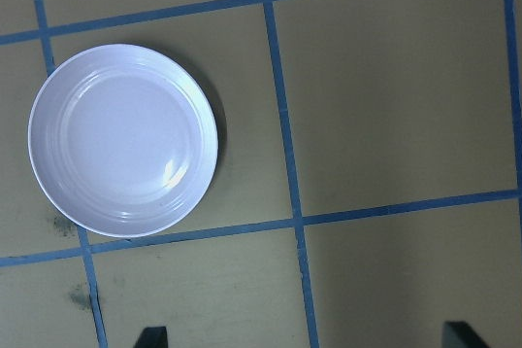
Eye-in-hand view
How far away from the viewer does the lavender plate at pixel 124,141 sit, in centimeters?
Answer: ~48.8 centimeters
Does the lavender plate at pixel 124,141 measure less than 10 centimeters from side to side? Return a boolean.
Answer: false
